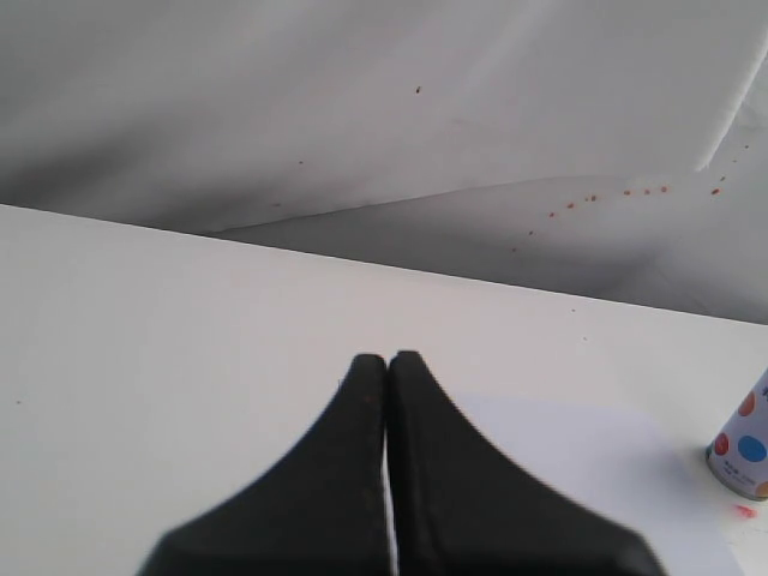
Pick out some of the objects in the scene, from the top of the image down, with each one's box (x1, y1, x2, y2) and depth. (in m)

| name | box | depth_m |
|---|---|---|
| white polka dot cup | [707, 371, 768, 500] | 0.520 |
| white paper sheet | [454, 395, 743, 576] | 0.528 |

